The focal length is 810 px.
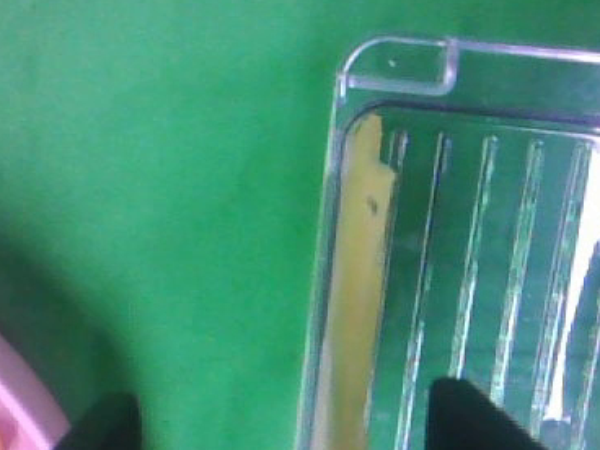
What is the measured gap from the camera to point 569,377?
0.215 m

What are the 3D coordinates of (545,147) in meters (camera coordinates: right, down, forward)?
(0.060, -0.019, 0.204)

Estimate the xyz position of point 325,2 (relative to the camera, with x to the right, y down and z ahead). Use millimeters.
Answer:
(6, -53, 197)

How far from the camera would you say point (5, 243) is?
210mm

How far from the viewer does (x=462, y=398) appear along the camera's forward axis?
11.2 cm

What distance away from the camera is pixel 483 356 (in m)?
0.215

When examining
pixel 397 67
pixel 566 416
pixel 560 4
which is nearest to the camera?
pixel 397 67

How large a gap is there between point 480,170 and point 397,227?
0.081ft

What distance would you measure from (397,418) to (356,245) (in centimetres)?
10.1

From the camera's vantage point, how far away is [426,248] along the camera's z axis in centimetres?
20.9

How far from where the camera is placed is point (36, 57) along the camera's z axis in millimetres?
200

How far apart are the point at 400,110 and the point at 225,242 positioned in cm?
5.5

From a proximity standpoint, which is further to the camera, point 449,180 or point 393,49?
point 449,180

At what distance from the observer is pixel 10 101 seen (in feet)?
0.664

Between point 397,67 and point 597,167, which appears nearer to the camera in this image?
point 397,67

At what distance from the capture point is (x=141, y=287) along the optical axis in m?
0.212

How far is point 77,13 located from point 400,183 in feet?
0.294

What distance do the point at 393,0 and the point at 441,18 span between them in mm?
12

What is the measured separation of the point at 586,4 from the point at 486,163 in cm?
4.3

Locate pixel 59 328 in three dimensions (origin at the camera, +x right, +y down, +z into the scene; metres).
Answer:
(-0.064, 0.027, 0.214)

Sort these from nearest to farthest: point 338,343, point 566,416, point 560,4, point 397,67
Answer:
1. point 338,343
2. point 397,67
3. point 560,4
4. point 566,416

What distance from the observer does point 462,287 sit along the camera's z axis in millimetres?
211
